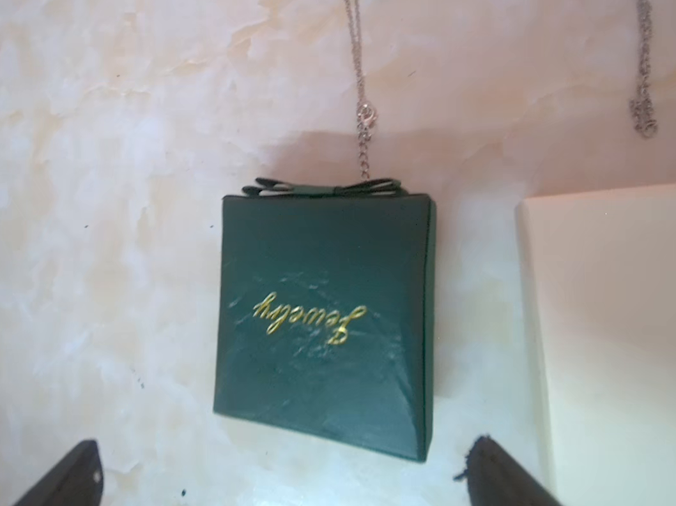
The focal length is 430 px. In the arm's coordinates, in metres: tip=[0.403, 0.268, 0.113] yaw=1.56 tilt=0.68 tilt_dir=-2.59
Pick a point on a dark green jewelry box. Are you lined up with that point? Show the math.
Dark green jewelry box: at (326, 253)
Going straight down, the gripper lands at: (353, 393)
Error right in the image ≈ -0.010 m
Error up in the image ≈ 0.047 m
Image right, in the arm's axes = (cos(yaw), sin(yaw)) = (cos(1.56), sin(1.56)) = (0.011, 1.000)
Image up, in the arm's axes = (-sin(yaw), cos(yaw)) = (-1.000, 0.011)
Move = error right · image right + error up · image up = -0.010 · (0.011, 1.000) + 0.047 · (-1.000, 0.011) = (-0.047, -0.009) m
New position = tip + move = (0.403, 0.268) + (-0.047, -0.009) = (0.356, 0.259) m
Distance to move = √((-0.047)² + (-0.009)²) = 0.048 m
Lined up (within 0.02 m)? 0.048 ≥ 0.02, so no
